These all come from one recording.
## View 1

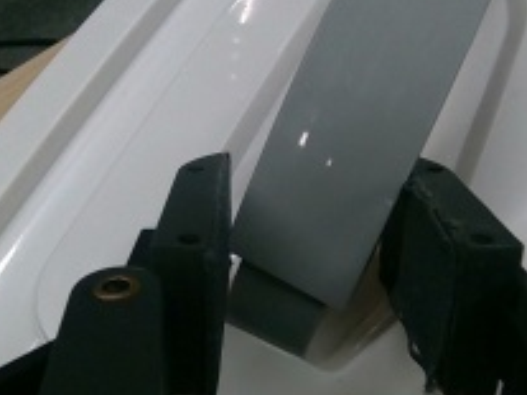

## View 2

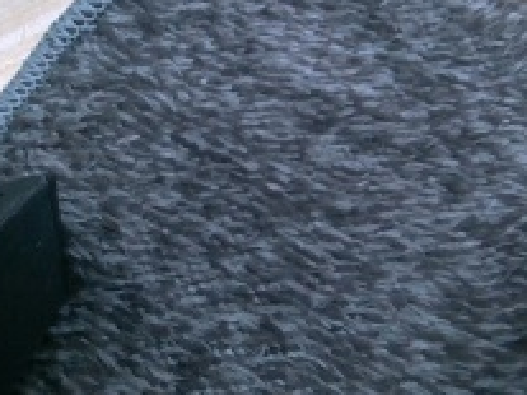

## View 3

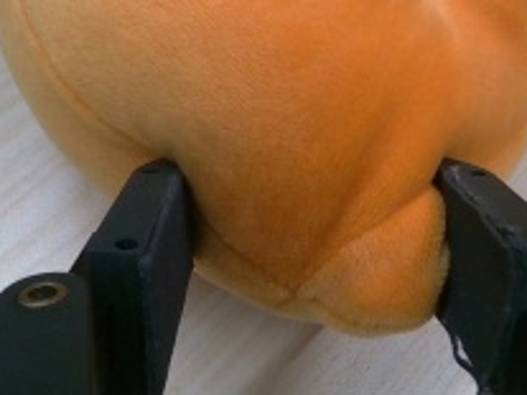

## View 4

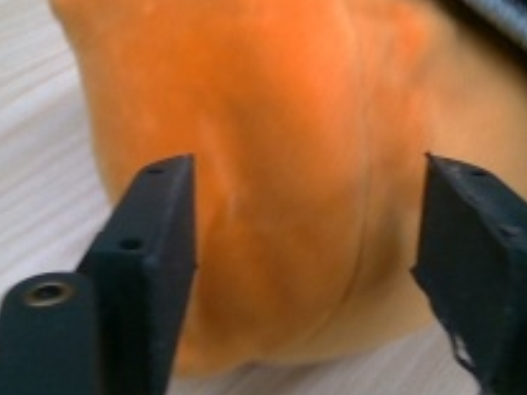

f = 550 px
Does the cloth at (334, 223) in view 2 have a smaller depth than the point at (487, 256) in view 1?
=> No.
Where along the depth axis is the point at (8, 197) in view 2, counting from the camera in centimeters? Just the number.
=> 7.9
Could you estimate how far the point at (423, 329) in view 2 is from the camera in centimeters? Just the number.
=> 9.0
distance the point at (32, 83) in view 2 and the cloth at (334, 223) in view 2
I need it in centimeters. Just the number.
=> 6.3
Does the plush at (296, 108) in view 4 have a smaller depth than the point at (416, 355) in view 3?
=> Yes.
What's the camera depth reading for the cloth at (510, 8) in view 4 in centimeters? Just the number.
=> 12.3
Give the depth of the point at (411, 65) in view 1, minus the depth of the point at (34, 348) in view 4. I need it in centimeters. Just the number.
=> 3.6
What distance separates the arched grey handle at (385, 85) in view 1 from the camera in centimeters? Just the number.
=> 9.5
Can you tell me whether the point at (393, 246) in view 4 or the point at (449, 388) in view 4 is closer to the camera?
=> point at (393, 246) in view 4
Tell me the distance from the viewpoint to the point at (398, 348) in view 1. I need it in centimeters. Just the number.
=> 14.0
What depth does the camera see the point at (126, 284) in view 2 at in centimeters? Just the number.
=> 9.1
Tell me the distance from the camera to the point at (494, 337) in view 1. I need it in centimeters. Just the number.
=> 7.8
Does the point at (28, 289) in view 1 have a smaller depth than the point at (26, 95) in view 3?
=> No.
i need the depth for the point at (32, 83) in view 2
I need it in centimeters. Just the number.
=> 10.4
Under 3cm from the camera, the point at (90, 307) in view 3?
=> No.
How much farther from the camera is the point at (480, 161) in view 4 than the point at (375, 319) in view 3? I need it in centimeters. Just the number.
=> 3.2
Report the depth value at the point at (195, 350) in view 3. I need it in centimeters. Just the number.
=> 14.4
